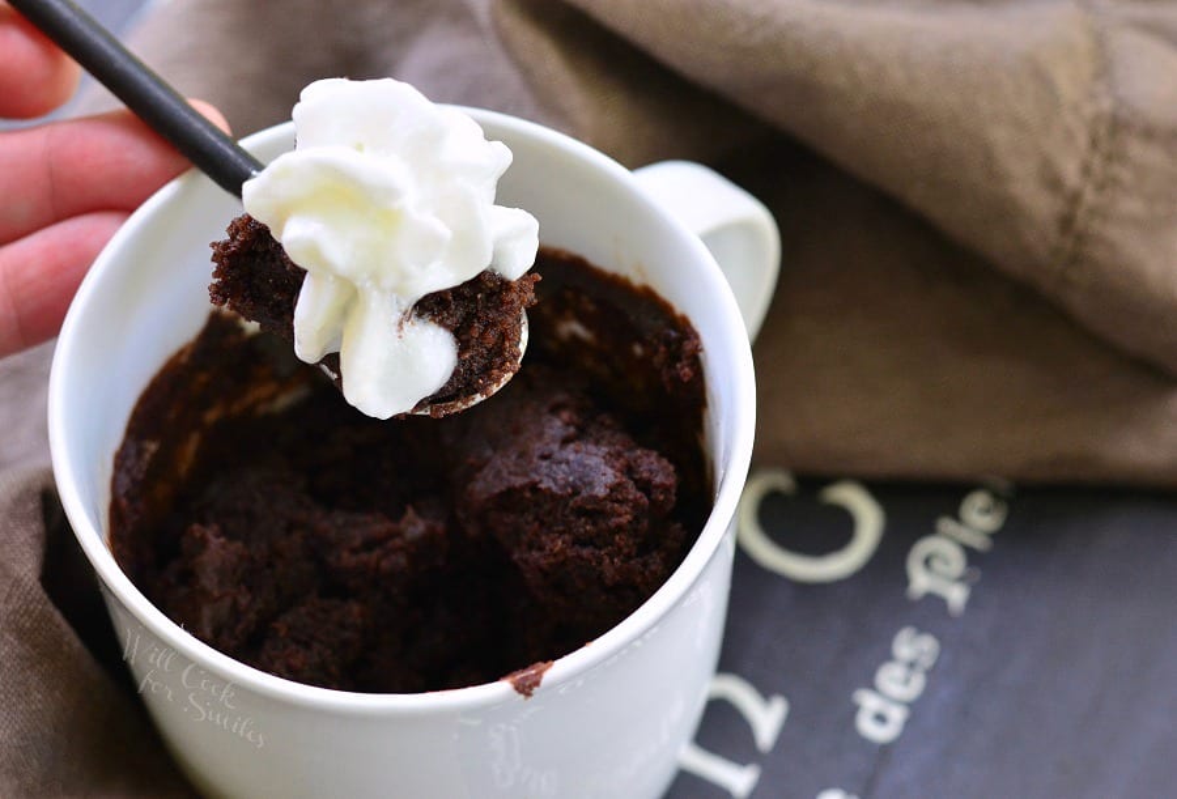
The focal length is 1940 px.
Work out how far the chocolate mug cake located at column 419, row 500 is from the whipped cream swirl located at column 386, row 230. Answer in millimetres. 54 millimeters.
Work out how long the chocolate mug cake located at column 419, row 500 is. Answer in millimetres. 79 millimeters.
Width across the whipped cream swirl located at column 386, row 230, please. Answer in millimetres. 33 millimeters.
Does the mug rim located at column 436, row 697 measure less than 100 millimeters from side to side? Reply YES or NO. YES.
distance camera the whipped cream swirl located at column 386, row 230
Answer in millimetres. 224 millimeters.
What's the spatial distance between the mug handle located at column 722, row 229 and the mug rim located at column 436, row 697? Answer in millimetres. 85 millimeters.
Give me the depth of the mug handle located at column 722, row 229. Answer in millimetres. 266 millimeters.
